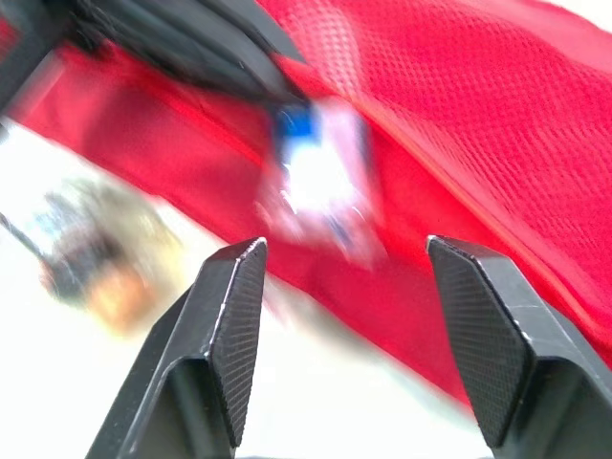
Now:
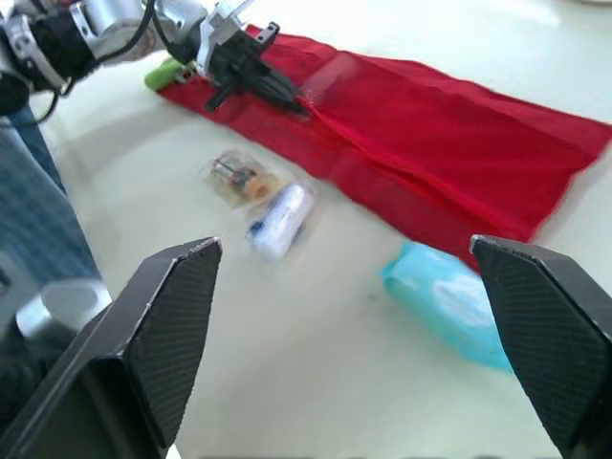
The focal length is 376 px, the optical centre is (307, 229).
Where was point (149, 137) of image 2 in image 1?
out of view
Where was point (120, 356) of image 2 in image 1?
on the gripper
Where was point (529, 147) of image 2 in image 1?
out of view
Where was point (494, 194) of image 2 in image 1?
out of view
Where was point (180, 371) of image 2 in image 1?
on the gripper
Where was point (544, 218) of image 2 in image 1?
out of view
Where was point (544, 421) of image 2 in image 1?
on the gripper
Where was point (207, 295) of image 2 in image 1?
on the gripper
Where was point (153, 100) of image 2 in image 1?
out of view
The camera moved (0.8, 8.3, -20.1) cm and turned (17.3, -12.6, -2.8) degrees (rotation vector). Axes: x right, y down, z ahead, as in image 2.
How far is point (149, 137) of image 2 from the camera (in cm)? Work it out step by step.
Match in image 1: out of view, so can't triangulate
Depth by eye: about 44.5 cm
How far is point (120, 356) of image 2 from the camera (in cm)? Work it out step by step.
Match in image 1: it moves with the camera, so can't triangulate
Depth by eye: about 5.5 cm
